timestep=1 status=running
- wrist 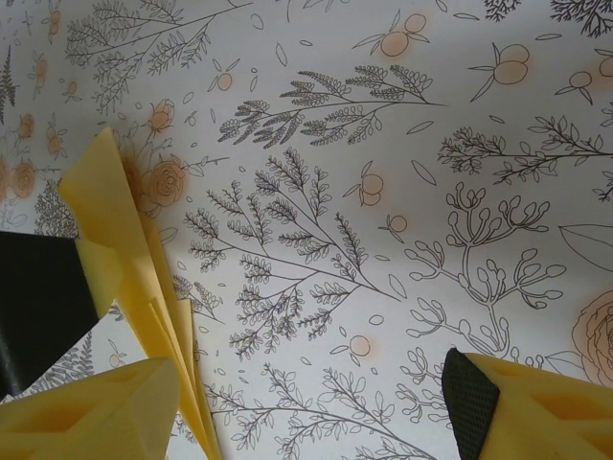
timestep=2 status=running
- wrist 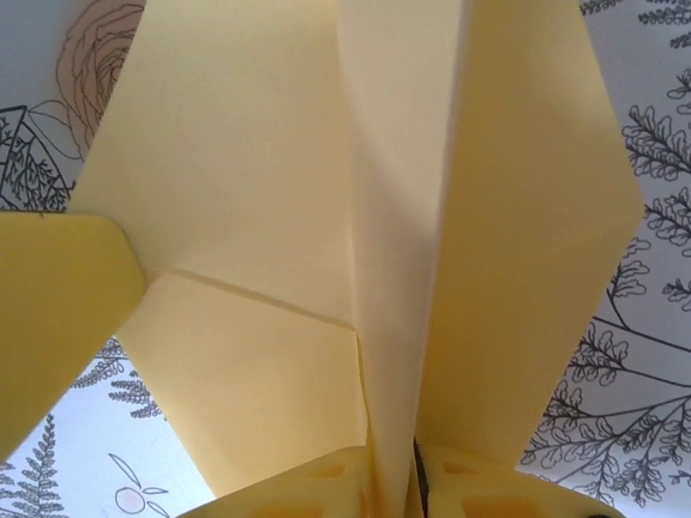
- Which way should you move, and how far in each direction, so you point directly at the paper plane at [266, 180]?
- 1.0 inches to the left and 2.1 inches up
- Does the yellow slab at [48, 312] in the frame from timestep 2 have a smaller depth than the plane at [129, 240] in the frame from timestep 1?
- Yes
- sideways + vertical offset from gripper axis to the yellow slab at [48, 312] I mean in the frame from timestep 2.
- 1.9 inches to the left and 1.6 inches up
